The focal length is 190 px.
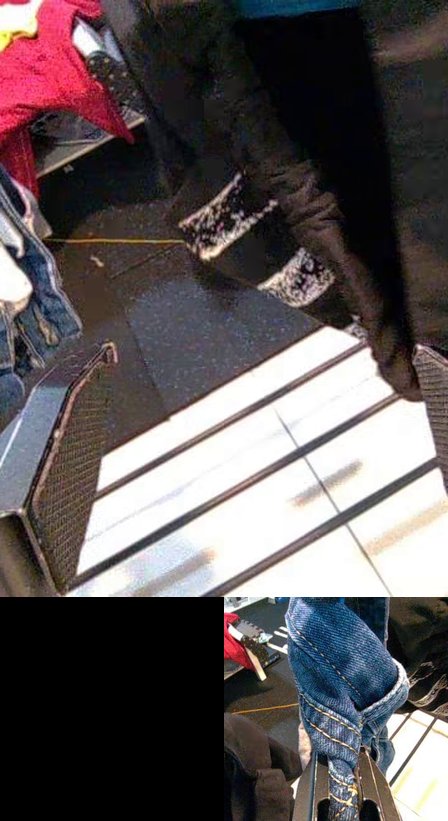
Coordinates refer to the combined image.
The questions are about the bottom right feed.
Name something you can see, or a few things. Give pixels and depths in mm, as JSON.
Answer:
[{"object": "jeans", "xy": [339, 714], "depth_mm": 77}]

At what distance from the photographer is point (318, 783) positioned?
6.9 cm

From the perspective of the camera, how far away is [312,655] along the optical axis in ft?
0.25

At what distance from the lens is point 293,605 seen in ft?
0.25

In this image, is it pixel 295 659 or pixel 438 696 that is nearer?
pixel 295 659

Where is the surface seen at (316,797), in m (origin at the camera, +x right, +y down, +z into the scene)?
(-0.007, 0.030, 0.064)

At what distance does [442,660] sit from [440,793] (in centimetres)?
70.9

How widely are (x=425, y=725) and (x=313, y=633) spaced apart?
1118 millimetres

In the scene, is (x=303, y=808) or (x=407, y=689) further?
(x=407, y=689)

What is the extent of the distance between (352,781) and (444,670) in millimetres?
384

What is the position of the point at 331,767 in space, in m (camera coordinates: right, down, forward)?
(-0.002, 0.022, 0.072)

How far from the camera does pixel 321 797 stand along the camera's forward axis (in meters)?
0.06

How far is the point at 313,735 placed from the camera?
7.8 centimetres

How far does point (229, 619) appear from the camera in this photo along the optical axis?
3.565ft

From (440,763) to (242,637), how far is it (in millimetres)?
1180

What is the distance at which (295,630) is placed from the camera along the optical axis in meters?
0.08

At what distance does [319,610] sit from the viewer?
7.3cm
